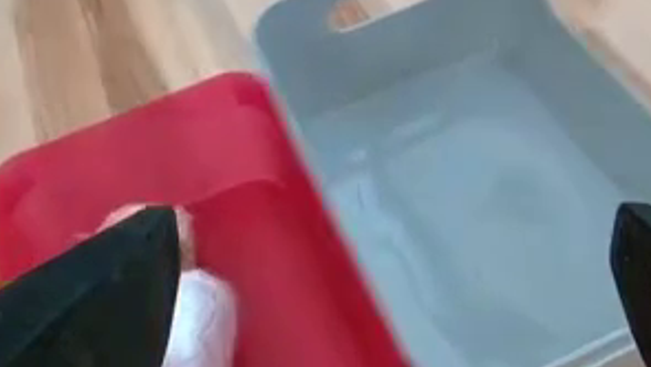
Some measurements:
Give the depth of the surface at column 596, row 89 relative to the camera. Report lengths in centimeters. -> Estimated at 31.0 cm.
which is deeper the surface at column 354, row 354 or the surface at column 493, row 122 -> The surface at column 493, row 122 sits farther back.
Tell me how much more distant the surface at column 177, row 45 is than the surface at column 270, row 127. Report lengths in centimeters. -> Around 9.8 cm deeper.
